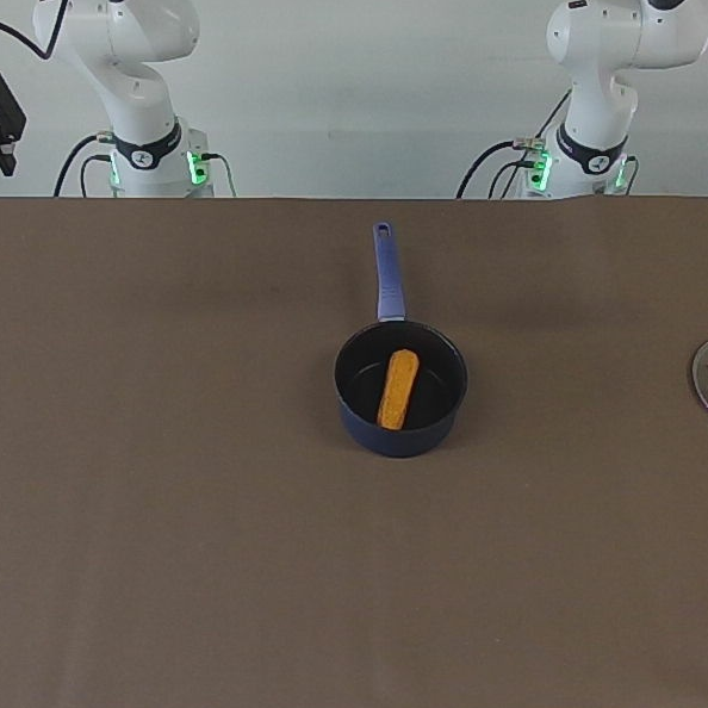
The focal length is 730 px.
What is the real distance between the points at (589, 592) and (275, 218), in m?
0.733
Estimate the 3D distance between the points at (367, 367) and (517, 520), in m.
0.286
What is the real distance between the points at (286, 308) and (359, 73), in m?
0.903
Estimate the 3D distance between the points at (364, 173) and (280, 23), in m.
0.495
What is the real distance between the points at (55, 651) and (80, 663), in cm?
3.3
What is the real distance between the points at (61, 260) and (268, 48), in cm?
84.1
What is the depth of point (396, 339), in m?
1.014
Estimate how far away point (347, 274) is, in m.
1.146
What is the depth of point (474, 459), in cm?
96.3
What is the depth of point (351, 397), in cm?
100.8
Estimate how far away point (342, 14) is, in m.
1.661
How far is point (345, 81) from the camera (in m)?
1.808
